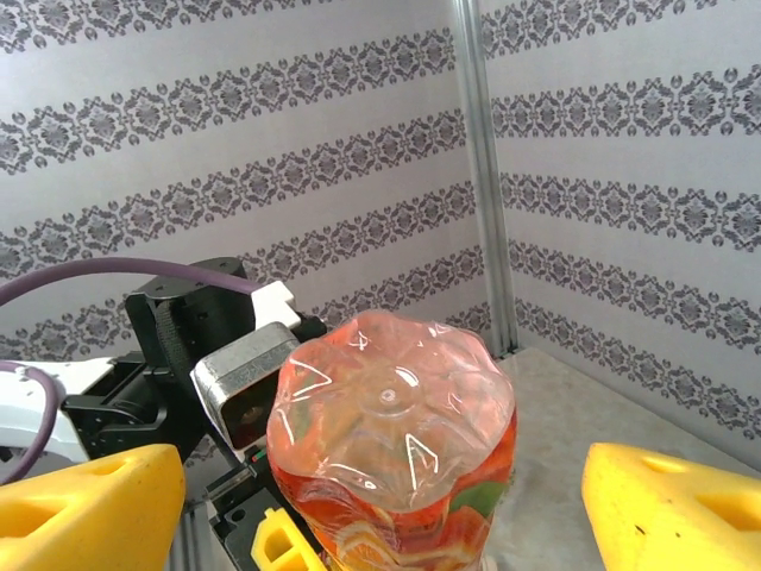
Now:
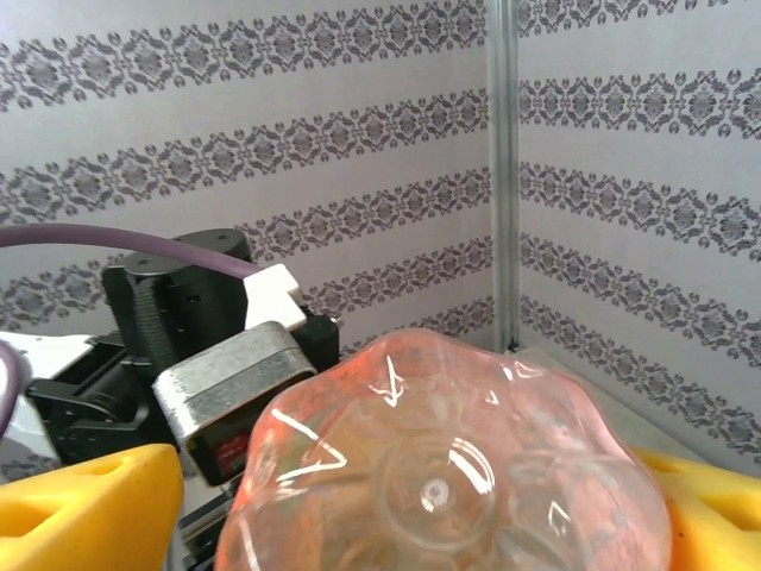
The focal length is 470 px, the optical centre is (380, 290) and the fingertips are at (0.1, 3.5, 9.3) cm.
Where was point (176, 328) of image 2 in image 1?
[189, 341]
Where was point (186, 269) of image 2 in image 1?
[197, 291]
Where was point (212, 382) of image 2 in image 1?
[236, 365]
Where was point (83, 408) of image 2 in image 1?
[111, 414]
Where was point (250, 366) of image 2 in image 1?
[263, 353]
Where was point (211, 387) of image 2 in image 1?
[236, 368]
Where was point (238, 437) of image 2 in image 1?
[255, 407]
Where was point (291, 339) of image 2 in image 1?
[291, 334]
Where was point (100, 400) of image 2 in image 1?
[124, 406]
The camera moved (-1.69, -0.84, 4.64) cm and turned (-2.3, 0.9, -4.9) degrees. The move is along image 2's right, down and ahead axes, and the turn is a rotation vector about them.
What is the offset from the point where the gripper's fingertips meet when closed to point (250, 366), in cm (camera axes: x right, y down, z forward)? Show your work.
Same point in image 1: (263, 353)
Lens distortion: small
Without the rotation = (263, 353) rotated by (2.3, -0.9, 4.9) degrees = (251, 324)
Shift in y = 324 - 366 = -42 px
Pixels from centre = 324 - 290 = 34 px
Depth = (focal length * move down - pixels from centre * move ahead) / shift = (470 * (-0.84) - 34 * 4.64) / (-42) = (-394.8 - 157.76) / (-42) = -552.56 / (-42) = 13.2 cm
Right of the camera = (x - centre x) * depth / focal length = (250 - 380) * 13.2 / 470 = -3.7 cm
Down from the camera = (y - centre y) * depth / focal length = (366 - 290) * 13.2 / 470 = 2.1 cm
Offset = (right, down, depth) - fingertips = (-3.7, 2.1, 13.2) - (0.1, 3.5, 9.3) = (-3.8, -1.4, 3.9) cm
Between the fingers? no
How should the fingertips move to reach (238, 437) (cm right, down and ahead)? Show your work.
Same point in image 1: (255, 407)
Lens distortion: small
Without the rotation = (255, 407) rotated by (2.3, -0.9, 4.9) degrees = (239, 376)
Shift in y = 376 - 437 = -61 px
Pixels from centre = 376 - 290 = 86 px
Depth = (focal length * move down - pixels from centre * move ahead) / shift = (470 * (-0.84) - 86 * 4.64) / (-61) = (-394.8 - 399.04) / (-61) = -793.84 / (-61) = 13.0 cm
Right of the camera = (x - centre x) * depth / focal length = (238 - 380) * 13.0 / 470 = -3.9 cm
Down from the camera = (y - centre y) * depth / focal length = (437 - 290) * 13.0 / 470 = 4.1 cm
Offset = (right, down, depth) - fingertips = (-3.9, 4.1, 13.0) - (0.1, 3.5, 9.3) = (-4.0, 0.6, 3.7) cm
Between the fingers? no
